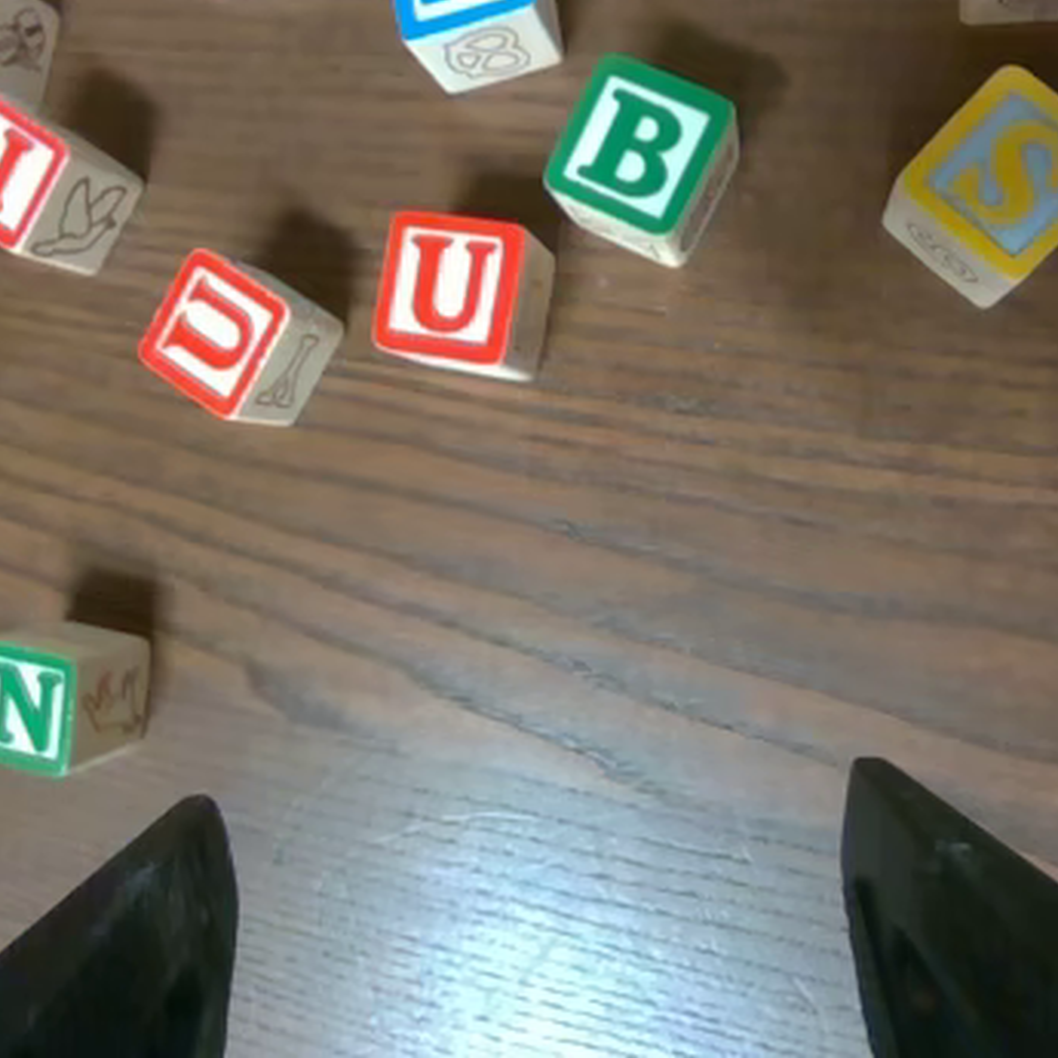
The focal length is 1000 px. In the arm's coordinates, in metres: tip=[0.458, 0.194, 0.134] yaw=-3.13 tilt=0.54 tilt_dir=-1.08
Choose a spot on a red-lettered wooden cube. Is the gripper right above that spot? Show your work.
Red-lettered wooden cube: pixel (243, 341)
Spot straight below the gripper: (670, 678)
Error right in the image ≈ -0.091 m
Error up in the image ≈ 0.076 m
Image right, in the arm's axes = (cos(yaw), sin(yaw)) = (cos(-3.13), sin(-3.13)) = (-1.000, -0.012)
Image up, in the arm's axes = (-sin(yaw), cos(yaw)) = (0.012, -1.000)
Move = error right × image right + error up × image up = -0.091 × (-1.000, -0.012) + 0.076 × (0.012, -1.000) = (0.092, -0.075) m
Goal = tip + move = (0.458, 0.194) + (0.092, -0.075) = (0.550, 0.119) m
Length of the move = √(0.092² + (-0.075)²) = 0.119 m
Lined up (within 0.02 m)? 0.119 ≥ 0.02, so no
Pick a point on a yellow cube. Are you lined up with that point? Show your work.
Yellow cube: pixel (1019, 167)
Spot straight below the gripper: (670, 678)
Error right in the image ≈ 0.068 m
Error up in the image ≈ 0.100 m
Image right, in the arm's axes = (cos(yaw), sin(yaw)) = (cos(-3.13), sin(-3.13)) = (-1.000, -0.012)
Image up, in the arm's axes = (-sin(yaw), cos(yaw)) = (0.012, -1.000)
Move = error right × image right + error up × image up = 0.068 × (-1.000, -0.012) + 0.100 × (0.012, -1.000) = (-0.067, -0.101) m
Goal = tip + move = (0.458, 0.194) + (-0.067, -0.101) = (0.391, 0.093) m
Length of the move = √((-0.067)² + (-0.101)²) = 0.121 m
Lined up (within 0.02 m)? 0.121 ≥ 0.02, so no
